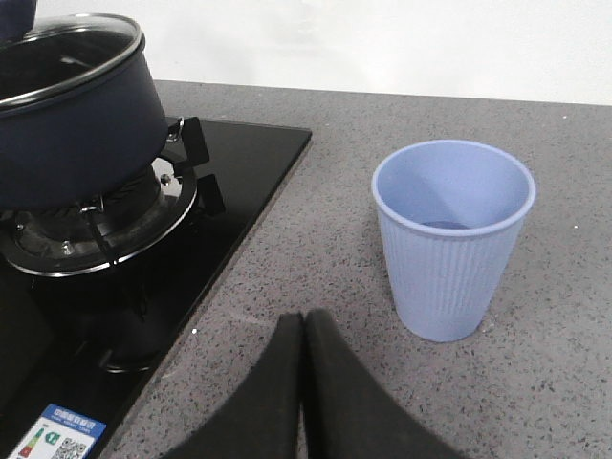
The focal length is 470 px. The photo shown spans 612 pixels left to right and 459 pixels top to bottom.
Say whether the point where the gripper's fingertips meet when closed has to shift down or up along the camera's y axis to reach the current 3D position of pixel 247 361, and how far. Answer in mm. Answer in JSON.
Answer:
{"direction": "down", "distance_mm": 61}

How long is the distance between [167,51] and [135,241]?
348mm

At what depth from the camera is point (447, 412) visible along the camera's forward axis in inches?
10.45

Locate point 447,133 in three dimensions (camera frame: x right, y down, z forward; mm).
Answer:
(140, -88, 477)

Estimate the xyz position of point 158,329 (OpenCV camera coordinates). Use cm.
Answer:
(-10.5, 7.6, 32.6)

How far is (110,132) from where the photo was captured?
33.3 centimetres

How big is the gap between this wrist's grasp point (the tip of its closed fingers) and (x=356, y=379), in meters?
0.036

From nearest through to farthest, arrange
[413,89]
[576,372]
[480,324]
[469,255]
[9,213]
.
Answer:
[469,255] → [576,372] → [480,324] → [9,213] → [413,89]

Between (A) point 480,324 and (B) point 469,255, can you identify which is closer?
(B) point 469,255

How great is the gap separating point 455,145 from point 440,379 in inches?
5.46

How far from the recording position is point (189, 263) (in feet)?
1.217

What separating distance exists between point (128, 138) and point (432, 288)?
24.1 centimetres

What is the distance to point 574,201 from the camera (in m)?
0.384

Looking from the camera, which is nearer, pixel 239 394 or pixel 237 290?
pixel 239 394

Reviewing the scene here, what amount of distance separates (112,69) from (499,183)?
10.32 inches

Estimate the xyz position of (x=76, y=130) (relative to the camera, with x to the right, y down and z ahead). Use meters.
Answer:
(-0.155, -0.059, 0.314)

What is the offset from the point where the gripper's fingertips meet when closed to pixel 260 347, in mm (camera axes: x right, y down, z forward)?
(-33, 53, 195)

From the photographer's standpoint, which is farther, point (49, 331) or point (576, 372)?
point (49, 331)

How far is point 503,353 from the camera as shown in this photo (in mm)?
288

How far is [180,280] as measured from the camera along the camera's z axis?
35.8 centimetres

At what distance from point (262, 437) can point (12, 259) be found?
39.7 centimetres

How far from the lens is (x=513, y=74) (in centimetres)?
50.0

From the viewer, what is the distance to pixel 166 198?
0.429 meters

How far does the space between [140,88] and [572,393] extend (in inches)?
13.69

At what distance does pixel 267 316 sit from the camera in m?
0.331

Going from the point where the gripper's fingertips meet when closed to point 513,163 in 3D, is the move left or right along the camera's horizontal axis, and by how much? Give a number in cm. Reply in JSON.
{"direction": "right", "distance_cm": 11.2}

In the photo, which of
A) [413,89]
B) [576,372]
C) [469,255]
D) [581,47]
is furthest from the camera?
[413,89]
